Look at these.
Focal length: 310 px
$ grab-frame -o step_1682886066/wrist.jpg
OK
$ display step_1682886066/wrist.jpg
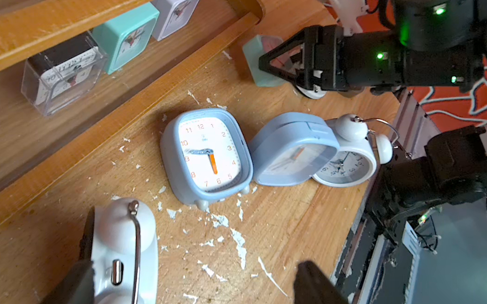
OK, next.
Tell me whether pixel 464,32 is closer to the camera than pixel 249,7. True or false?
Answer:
true
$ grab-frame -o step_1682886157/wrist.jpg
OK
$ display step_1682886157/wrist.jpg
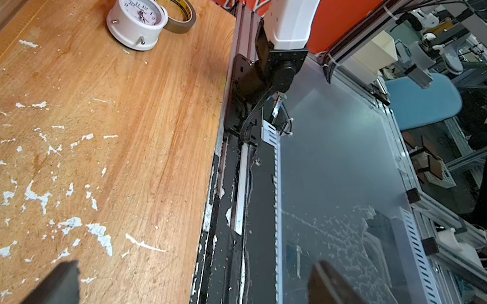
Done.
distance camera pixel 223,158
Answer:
Roughly 48.1 centimetres from the viewpoint.
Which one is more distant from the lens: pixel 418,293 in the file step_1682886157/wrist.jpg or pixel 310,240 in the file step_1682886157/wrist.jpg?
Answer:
Pixel 418,293 in the file step_1682886157/wrist.jpg is the more distant one.
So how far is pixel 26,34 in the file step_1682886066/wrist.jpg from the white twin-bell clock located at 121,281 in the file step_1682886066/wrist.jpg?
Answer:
Looks like 14.1 centimetres.
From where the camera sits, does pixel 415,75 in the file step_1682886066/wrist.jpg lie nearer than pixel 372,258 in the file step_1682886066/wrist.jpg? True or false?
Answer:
true
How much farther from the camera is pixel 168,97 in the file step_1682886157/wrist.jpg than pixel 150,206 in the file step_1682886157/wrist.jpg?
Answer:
Roughly 9.2 centimetres farther from the camera.
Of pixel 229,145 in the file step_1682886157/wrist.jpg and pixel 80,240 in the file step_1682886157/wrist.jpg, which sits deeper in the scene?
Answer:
I'd go with pixel 229,145 in the file step_1682886157/wrist.jpg.
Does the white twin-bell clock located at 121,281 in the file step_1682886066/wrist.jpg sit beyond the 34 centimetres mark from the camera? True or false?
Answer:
false
